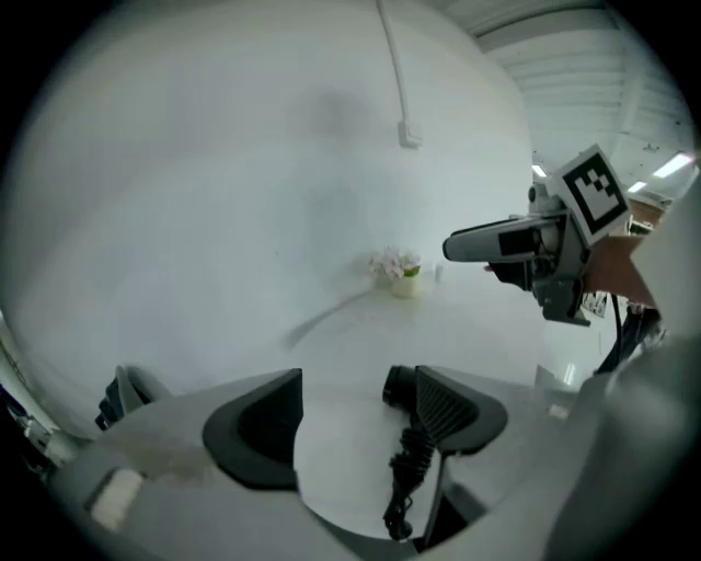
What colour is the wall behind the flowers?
The wall is white.
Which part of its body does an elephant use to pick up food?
An elephant uses its trunk to pick up food.
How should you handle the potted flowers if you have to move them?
Grip the pot gently from its sides and keep it upright so the petals aren't crushed.
The surface at (385, 357) — depth?
36.0 centimeters
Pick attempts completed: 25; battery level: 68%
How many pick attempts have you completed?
You have completed 25 pick attempts.
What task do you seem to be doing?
Picking up a black corded object
